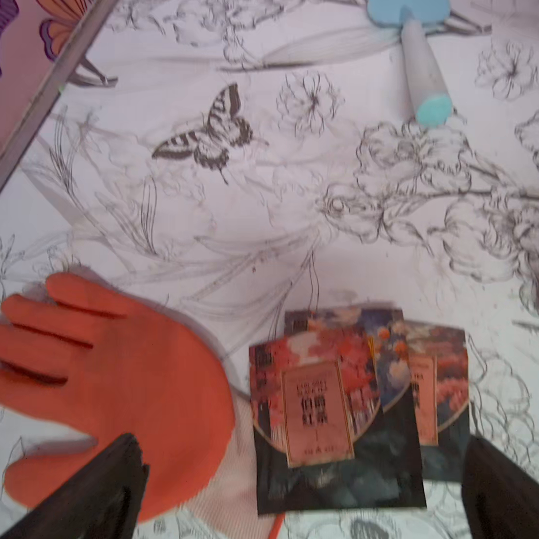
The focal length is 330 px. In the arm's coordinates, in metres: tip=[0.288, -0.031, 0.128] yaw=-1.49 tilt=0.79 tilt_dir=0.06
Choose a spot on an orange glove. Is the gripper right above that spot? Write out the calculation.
Orange glove: pixel (114, 377)
Going straight down, the gripper lands at: (300, 418)
Offset right in the image ~ -0.114 m
Offset up in the image ~ 0.021 m
Image right, in the arm's axes = (cos(yaw), sin(yaw)) = (cos(-1.49), sin(-1.49)) = (0.081, -0.997)
Image up, in the arm's axes = (-sin(yaw), cos(yaw)) = (0.997, 0.081)
Move = offset right * image right + offset up * image up = -0.114 * (0.081, -0.997) + 0.021 * (0.997, 0.081) = (0.012, 0.115) m
New position = tip + move = (0.288, -0.031) + (0.012, 0.115) = (0.300, 0.084) m
Length of the move = sqrt(0.012**2 + 0.115**2) = 0.116 m
Lined up (within 0.02 m)? 0.116 >= 0.02, so no
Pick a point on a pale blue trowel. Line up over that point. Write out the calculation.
Pale blue trowel: pixel (418, 66)
Going straight down, the gripper lands at: (300, 418)
Offset right in the image ~ 0.090 m
Offset up in the image ~ 0.234 m
Image right, in the arm's axes = (cos(yaw), sin(yaw)) = (cos(-1.49), sin(-1.49)) = (0.081, -0.997)
Image up, in the arm's axes = (-sin(yaw), cos(yaw)) = (0.997, 0.081)
Move = offset right * image right + offset up * image up = 0.090 * (0.081, -0.997) + 0.234 * (0.997, 0.081) = (0.241, -0.071) m
New position = tip + move = (0.288, -0.031) + (0.241, -0.071) = (0.529, -0.102) m
Length of the move = sqrt(0.241**2 + (-0.071)**2) = 0.251 m
Lined up already (within 0.02 m)? 0.251 >= 0.02, so no
